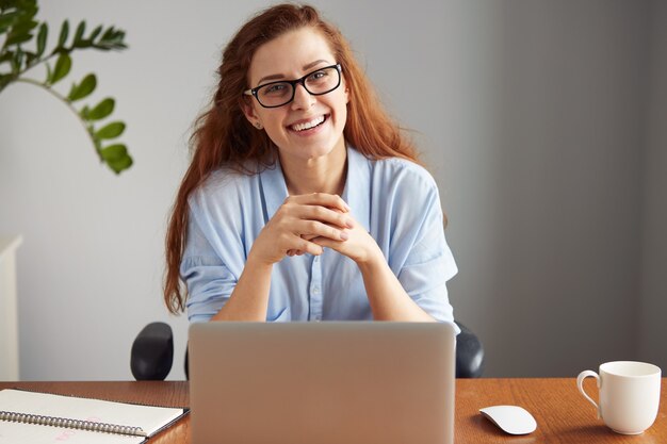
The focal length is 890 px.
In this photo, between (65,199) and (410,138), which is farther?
(65,199)

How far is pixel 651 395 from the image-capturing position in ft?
4.26

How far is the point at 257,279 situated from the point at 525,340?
1.53m

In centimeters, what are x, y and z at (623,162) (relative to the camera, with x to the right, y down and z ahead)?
(95, -19, 288)

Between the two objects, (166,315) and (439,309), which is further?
(166,315)

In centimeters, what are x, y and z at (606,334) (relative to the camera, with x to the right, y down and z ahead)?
(92, 38, 299)

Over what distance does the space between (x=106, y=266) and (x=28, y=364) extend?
1.45ft

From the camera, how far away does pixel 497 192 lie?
2941mm

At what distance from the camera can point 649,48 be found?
2801 millimetres

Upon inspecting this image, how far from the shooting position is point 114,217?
3016 millimetres

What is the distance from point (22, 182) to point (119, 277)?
45cm

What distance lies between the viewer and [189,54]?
2934 mm

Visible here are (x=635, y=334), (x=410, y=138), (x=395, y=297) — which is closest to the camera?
(x=395, y=297)

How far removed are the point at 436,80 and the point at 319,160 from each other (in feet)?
3.46

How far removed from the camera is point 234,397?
1.09 m

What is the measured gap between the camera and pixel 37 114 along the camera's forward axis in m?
2.95

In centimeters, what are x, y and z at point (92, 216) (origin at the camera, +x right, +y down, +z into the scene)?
(-82, -2, 301)

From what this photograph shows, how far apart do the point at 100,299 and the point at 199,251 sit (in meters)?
1.24

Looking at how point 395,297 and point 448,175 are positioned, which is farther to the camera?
point 448,175

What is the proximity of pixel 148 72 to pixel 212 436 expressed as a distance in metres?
2.04

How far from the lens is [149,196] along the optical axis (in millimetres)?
3012

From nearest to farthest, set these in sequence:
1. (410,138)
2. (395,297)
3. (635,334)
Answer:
(395,297), (410,138), (635,334)

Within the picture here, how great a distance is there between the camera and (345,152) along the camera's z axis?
2053 mm
